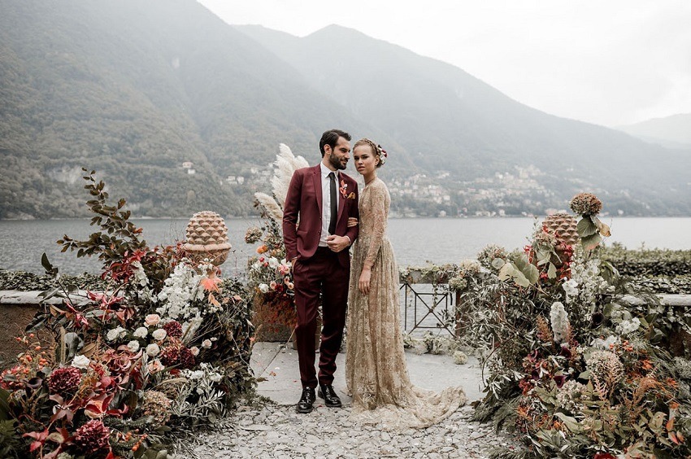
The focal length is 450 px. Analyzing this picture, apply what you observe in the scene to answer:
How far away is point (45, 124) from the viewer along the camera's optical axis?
49094mm

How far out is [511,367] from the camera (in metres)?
3.12

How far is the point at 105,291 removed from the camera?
10.1 ft

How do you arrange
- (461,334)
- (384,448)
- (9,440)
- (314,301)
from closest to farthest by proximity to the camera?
1. (9,440)
2. (384,448)
3. (314,301)
4. (461,334)

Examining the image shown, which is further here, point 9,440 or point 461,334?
point 461,334

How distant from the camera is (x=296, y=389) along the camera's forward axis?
3.98 meters

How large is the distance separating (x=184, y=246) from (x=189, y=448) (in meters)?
2.36

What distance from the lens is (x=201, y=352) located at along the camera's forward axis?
3.22 meters

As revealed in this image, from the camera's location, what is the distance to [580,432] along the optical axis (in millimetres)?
2342

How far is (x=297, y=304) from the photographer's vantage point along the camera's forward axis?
366 cm

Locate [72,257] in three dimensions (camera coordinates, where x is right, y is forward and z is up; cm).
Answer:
(-1759, 2909, -181)

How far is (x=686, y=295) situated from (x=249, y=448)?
3.45 metres

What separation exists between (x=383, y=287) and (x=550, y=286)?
1.20 m

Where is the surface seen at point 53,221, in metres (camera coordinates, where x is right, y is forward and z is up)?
(-29.17, 45.03, 0.77)

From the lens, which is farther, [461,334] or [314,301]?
[461,334]

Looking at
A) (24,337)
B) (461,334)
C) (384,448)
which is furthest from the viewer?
(461,334)

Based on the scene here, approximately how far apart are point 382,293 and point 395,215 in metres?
53.9

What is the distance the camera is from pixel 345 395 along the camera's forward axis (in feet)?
12.7

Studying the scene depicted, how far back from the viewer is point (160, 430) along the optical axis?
8.50 feet

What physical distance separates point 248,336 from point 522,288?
2.07m

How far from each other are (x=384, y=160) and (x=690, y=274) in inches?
220

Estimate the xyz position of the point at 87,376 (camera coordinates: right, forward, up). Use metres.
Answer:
(-1.26, 2.21, -0.72)

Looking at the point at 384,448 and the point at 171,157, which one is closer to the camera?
the point at 384,448
